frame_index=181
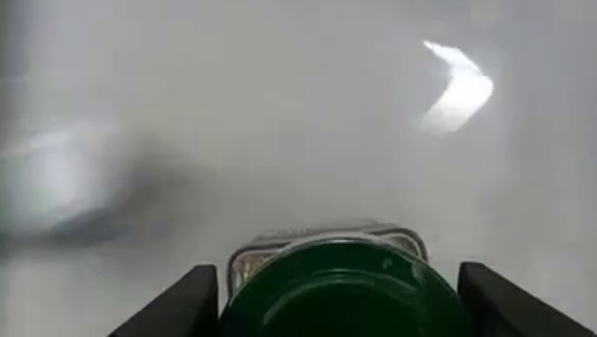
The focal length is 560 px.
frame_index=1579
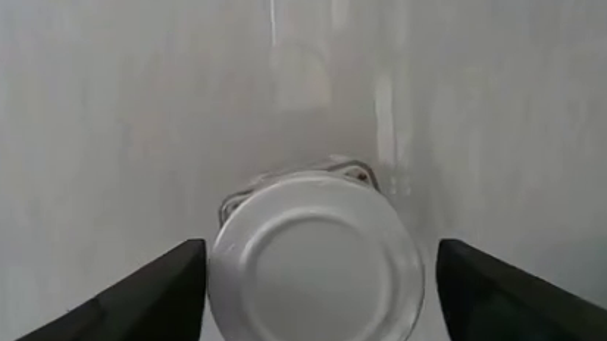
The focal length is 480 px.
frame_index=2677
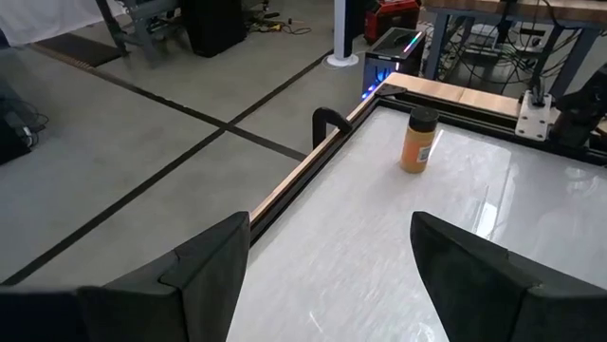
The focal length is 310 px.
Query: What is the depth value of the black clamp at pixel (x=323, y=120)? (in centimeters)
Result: 66.8 centimetres.
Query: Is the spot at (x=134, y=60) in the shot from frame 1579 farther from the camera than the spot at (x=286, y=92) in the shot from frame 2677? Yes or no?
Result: No.
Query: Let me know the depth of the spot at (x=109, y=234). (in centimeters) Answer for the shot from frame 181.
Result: 36.3 centimetres.
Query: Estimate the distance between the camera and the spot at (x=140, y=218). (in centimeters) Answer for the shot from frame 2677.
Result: 167.7 centimetres.
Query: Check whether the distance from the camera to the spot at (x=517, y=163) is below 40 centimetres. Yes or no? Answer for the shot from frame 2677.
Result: No.
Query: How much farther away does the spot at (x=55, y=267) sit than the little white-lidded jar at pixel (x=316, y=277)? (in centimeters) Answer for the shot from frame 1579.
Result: 10.7 centimetres.
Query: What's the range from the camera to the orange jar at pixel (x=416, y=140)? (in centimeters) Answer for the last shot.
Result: 51.4 centimetres.
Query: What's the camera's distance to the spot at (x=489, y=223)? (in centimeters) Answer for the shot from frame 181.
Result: 32.0 centimetres.
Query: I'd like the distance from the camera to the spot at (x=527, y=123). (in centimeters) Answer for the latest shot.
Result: 61.3 centimetres.
